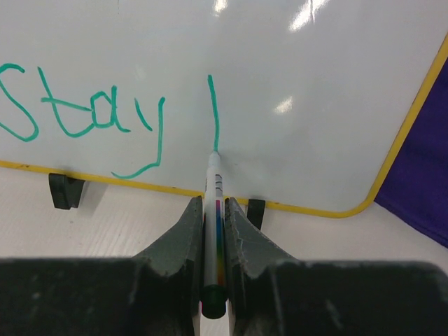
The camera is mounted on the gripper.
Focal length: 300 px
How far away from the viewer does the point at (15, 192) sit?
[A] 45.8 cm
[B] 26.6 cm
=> B
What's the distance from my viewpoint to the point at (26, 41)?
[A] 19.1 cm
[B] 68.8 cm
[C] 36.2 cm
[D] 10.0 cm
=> A
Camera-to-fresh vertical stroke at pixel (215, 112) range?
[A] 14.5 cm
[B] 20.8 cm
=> B
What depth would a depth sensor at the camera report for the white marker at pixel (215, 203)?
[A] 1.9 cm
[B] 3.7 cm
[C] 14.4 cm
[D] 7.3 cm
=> C
